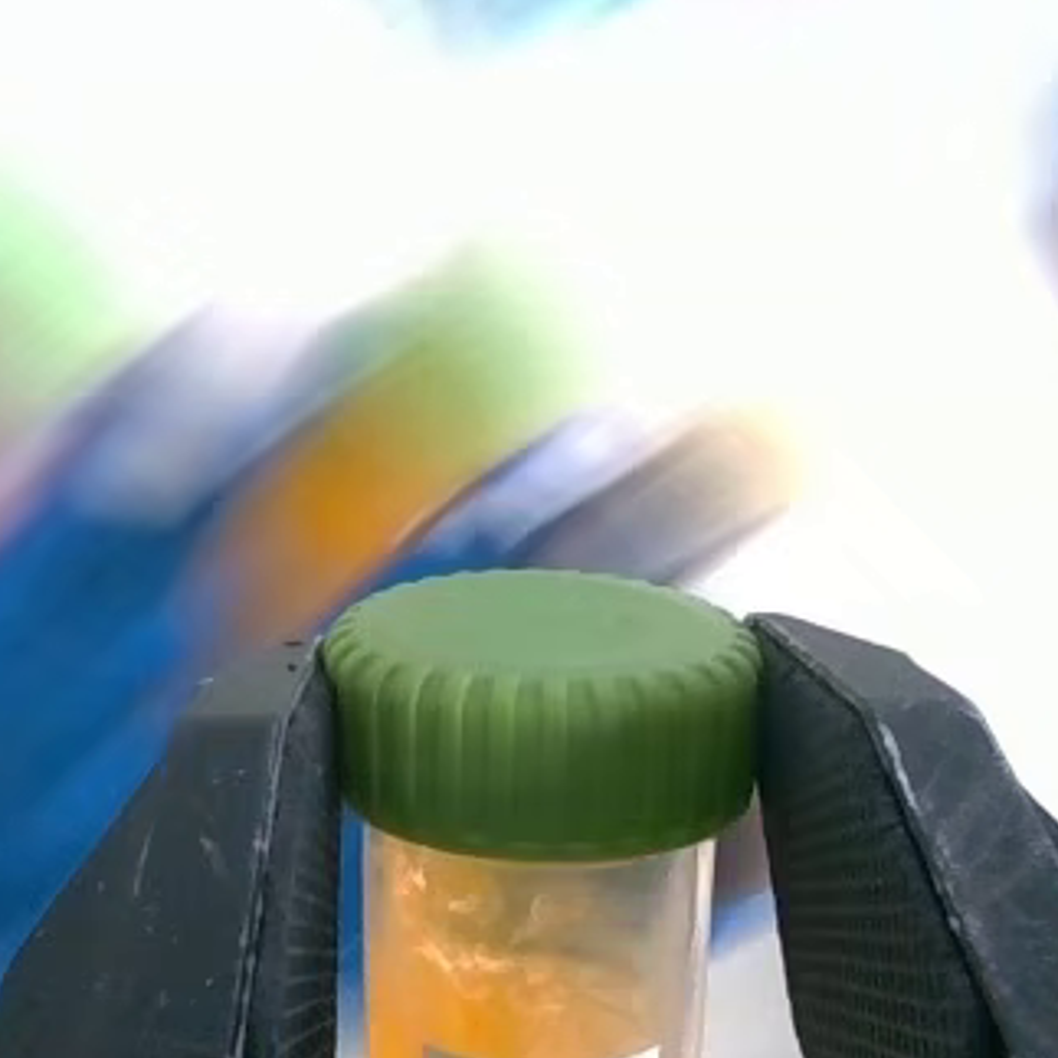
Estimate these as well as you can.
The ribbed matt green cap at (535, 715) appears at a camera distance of 8.6 centimeters.
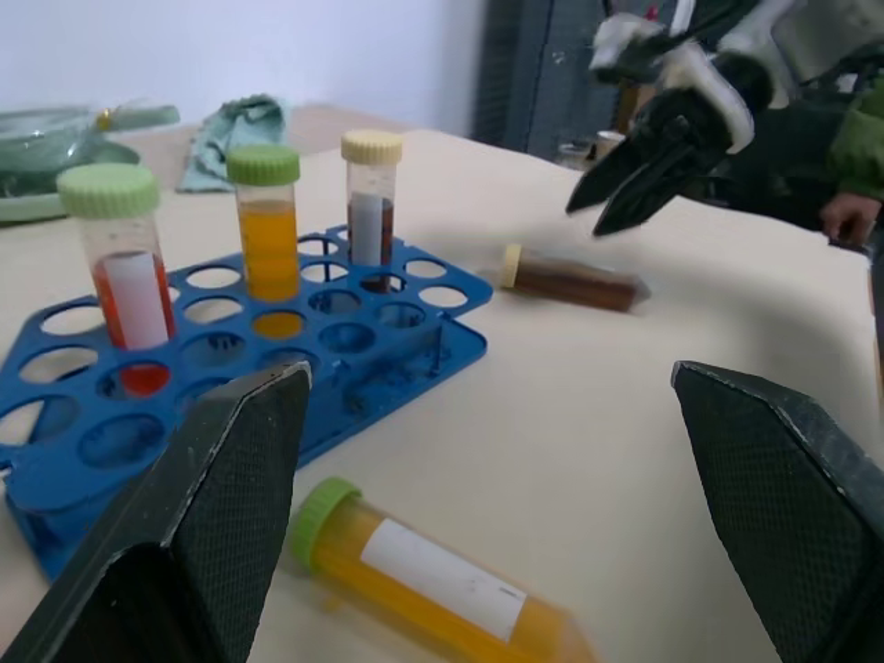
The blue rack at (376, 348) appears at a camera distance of 26.1 centimeters.
